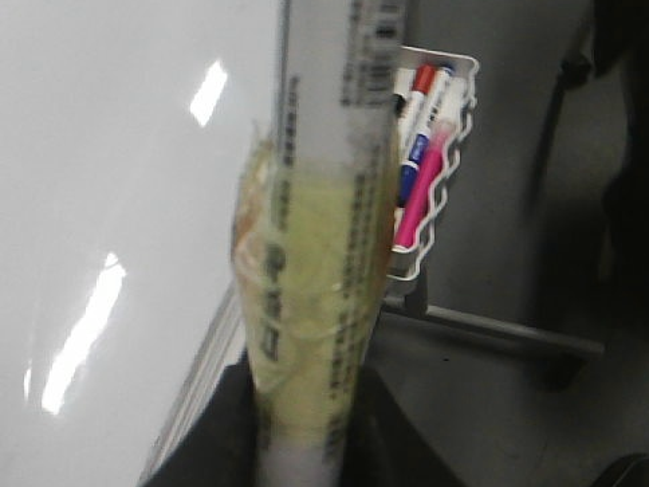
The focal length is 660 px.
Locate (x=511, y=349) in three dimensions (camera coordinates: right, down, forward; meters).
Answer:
(0.318, 0.180, 1.149)

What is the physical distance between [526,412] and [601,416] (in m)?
0.111

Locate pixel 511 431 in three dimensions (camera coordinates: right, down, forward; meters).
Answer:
(0.297, 0.298, 1.079)

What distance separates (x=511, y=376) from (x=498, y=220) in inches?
12.11

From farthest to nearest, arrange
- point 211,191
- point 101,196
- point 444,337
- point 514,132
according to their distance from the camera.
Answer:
point 514,132 → point 444,337 → point 211,191 → point 101,196

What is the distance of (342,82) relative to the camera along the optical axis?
0.074 m

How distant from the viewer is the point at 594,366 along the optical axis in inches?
43.72

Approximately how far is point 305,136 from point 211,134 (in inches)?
9.22

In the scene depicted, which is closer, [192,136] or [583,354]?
[192,136]

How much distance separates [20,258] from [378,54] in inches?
8.39

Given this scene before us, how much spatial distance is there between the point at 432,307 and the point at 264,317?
1.095 meters

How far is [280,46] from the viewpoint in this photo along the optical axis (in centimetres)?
7.7

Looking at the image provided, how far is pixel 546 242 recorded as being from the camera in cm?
124.2

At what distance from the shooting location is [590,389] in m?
1.091

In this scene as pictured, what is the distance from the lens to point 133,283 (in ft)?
0.880

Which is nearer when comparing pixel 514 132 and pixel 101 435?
pixel 101 435

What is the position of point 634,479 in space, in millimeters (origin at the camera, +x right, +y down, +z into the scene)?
(399, 304, 884)

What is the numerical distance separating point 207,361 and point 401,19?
226mm

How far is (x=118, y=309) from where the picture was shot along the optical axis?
0.862 ft

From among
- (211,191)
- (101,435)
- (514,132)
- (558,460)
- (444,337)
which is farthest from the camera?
(514,132)

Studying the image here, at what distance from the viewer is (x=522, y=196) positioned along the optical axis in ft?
4.264

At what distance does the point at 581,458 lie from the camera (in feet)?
3.410

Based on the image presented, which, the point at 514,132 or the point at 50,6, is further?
the point at 514,132
